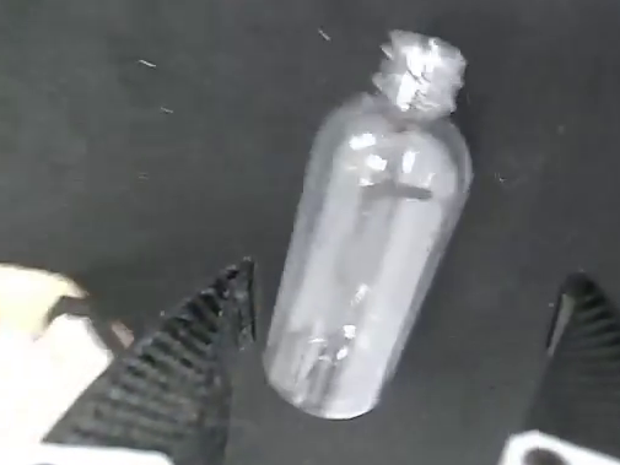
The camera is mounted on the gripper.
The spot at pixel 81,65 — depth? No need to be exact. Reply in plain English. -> It's roughly 0.16 m from the lens.
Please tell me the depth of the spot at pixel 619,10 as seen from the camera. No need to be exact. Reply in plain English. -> The spot at pixel 619,10 sits about 0.15 m away.
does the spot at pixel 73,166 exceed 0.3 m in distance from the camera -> No.
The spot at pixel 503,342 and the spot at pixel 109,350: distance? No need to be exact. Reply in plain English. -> roughly 0.14 m
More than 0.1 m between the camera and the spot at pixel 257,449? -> Yes.
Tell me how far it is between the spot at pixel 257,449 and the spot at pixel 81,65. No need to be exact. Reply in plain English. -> Close to 0.17 m.
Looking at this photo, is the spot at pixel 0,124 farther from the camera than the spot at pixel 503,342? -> No.
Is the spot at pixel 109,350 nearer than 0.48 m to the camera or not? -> Yes.
